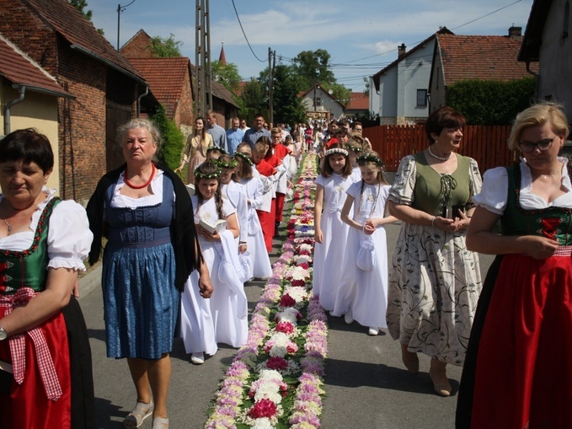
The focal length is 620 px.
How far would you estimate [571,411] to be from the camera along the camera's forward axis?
3.17 m

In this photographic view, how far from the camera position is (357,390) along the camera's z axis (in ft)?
16.8

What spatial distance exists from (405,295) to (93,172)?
1432 centimetres

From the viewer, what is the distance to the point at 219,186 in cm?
620

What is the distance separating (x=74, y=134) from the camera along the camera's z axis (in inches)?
635

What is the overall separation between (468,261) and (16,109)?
11.3 m

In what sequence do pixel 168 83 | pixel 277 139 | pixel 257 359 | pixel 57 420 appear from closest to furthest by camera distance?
pixel 57 420 < pixel 257 359 < pixel 277 139 < pixel 168 83

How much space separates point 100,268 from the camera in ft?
31.1

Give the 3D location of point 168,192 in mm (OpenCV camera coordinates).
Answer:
(-788, -146, 4150)

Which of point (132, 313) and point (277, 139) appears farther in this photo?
point (277, 139)

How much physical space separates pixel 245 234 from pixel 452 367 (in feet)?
9.51

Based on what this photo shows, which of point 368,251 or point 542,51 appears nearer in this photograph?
point 368,251

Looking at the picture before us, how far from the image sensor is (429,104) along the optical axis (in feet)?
157

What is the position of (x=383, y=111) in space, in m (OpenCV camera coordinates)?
(8.78, -9.23, 55.43)

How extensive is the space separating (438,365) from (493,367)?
167 cm

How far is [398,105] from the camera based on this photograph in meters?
53.6

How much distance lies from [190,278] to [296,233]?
22.3 feet

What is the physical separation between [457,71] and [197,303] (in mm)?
36092

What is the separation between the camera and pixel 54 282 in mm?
2948

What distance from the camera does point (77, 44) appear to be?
14.8 m

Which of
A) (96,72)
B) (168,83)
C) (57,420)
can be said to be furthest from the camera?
(168,83)

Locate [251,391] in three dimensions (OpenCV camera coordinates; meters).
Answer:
(-0.28, 1.42, 4.97)

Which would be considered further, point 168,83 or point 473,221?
point 168,83
